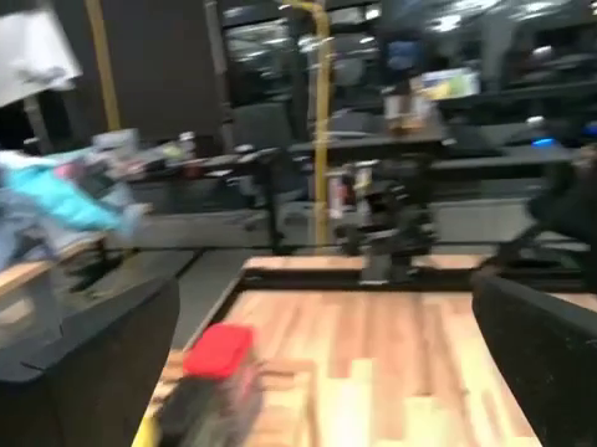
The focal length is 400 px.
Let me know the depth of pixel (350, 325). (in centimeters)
76.6 centimeters
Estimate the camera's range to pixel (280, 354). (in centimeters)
70.9 centimeters
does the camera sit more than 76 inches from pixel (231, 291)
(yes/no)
no
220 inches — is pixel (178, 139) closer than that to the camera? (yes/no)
yes
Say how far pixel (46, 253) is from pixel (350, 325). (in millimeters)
914 millimeters
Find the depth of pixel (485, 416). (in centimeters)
54.1 centimeters
